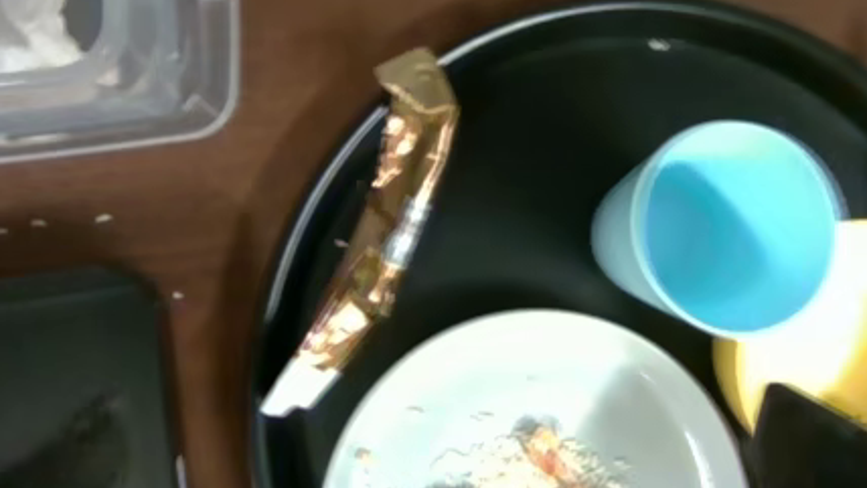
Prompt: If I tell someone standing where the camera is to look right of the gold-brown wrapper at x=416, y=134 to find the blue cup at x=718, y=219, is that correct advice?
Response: yes

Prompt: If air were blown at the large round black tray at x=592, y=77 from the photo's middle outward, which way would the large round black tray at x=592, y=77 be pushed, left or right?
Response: right

